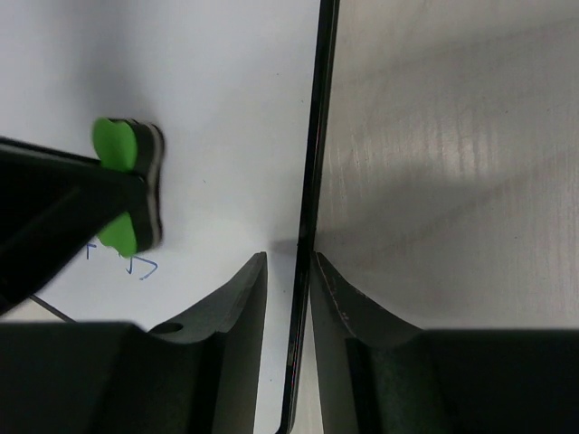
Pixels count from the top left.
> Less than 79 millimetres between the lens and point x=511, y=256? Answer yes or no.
no
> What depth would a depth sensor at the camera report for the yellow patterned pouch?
I'd need a view that shows the yellow patterned pouch, and this one doesn't.
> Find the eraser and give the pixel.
x=116, y=149
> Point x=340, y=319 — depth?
The depth is 80 millimetres.
